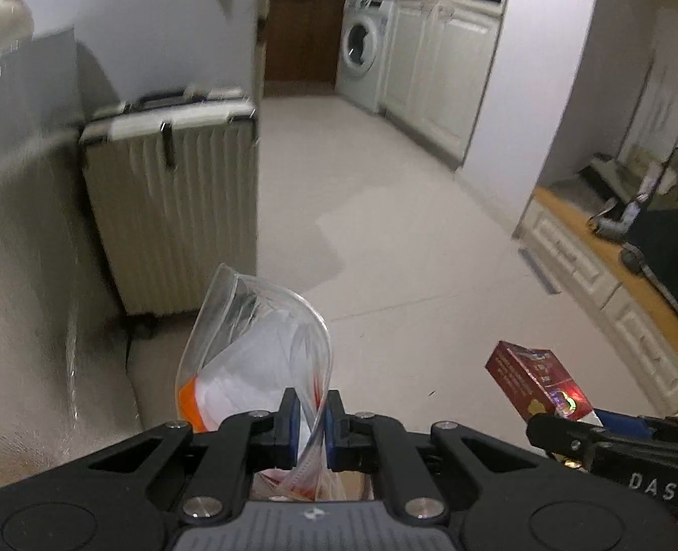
Q: I want the one farther from the camera, the pack at 536,375 or the low wooden-topped cabinet at 616,265.
A: low wooden-topped cabinet
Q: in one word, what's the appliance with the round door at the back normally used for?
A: laundry
Q: The pack at 536,375 is how far from the low wooden-topped cabinet at 616,265? In meters, please. Leave out the unit.
A: 1.182
Q: checking depth order, the washing machine at 364,48 or point 189,141 nearer the camera?
A: point 189,141
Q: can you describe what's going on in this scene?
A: a black gripper is in front of a clear plastic bag with something white and orange in it, and there's a small red box off to the right. behind them is a pale floor with a ribbed cream suitcase on the left and a low wooden-topped cabinet on the right. a washing machine and white cabinets are further back.
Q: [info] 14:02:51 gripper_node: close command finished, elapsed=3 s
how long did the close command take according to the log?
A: it took 3 s.
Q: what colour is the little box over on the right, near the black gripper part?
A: mostly dark red
